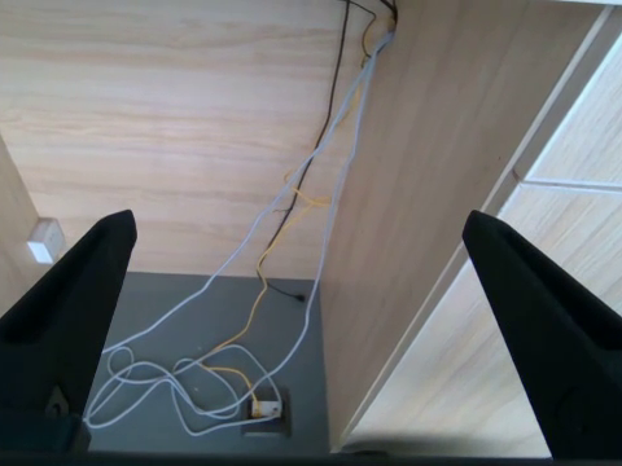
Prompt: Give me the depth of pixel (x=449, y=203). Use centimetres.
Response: Looking through the camera, pixel (x=449, y=203) is about 48.1cm away.

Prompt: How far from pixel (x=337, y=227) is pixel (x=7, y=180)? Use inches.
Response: A string stretched from pixel (x=7, y=180) to pixel (x=337, y=227) would measure 28.7in.

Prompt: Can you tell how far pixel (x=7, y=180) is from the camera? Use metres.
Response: The z-distance from the camera to pixel (x=7, y=180) is 0.882m.

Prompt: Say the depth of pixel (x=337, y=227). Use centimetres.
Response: The estimated depth of pixel (x=337, y=227) from the camera is 103.0cm.

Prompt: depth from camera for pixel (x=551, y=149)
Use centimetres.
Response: From the viewpoint of this photo, pixel (x=551, y=149) is 32.6cm away.

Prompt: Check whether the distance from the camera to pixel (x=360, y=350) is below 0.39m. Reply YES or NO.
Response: NO.

